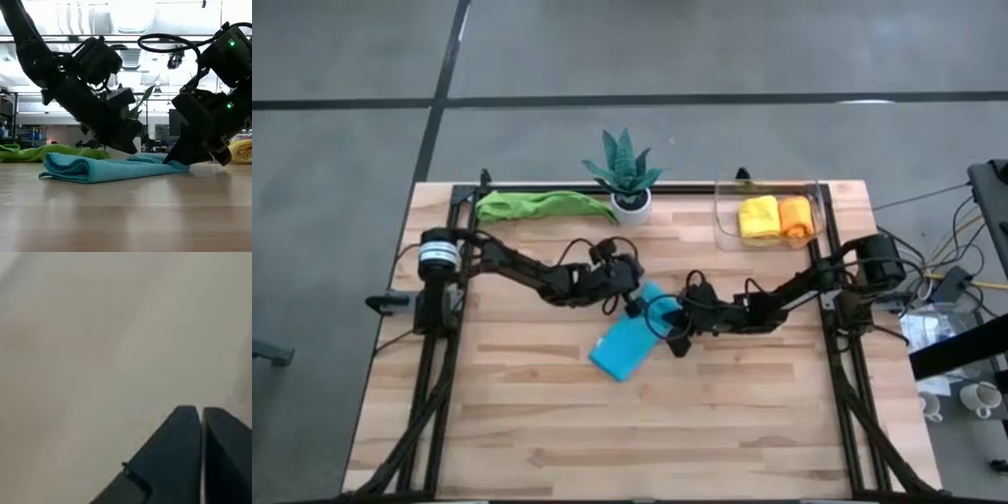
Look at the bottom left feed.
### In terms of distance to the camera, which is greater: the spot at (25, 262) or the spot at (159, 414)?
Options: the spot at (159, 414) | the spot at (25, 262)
the spot at (25, 262)

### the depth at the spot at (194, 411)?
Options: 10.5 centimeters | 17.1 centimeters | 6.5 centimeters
10.5 centimeters

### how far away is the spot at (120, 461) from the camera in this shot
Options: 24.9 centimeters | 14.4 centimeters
14.4 centimeters

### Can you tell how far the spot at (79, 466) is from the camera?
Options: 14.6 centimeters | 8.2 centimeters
14.6 centimeters

